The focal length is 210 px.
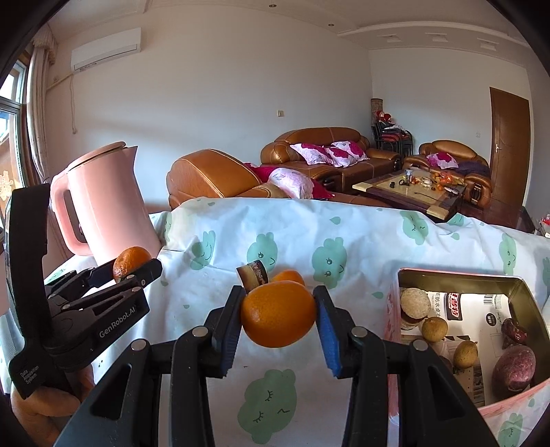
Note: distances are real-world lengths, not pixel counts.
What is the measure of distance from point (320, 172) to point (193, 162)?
1.251 m

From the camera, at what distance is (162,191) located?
200.2cm

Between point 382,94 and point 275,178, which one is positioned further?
point 382,94

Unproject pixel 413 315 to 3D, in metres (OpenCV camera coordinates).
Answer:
(0.122, 0.071, 0.151)

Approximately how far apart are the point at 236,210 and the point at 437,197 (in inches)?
63.53

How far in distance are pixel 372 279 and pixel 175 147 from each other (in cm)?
229.4

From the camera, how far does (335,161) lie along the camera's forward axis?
2318 mm

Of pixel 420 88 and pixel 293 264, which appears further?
pixel 420 88

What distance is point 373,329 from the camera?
180 millimetres

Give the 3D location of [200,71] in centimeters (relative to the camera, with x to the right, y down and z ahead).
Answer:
(-85.3, -184.3, 168.9)

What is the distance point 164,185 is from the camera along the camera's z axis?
2005mm

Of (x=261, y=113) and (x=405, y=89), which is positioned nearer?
(x=261, y=113)

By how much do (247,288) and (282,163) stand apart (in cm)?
228.7

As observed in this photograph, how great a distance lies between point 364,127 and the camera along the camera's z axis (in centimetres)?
355.2

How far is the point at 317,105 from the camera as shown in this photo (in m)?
2.773

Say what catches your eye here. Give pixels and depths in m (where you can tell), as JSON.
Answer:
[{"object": "smoother orange citrus fruit", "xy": [278, 314], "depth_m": 0.094}, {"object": "open tin box", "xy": [515, 285]}]

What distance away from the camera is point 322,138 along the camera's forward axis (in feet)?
8.816

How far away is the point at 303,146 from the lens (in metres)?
2.303
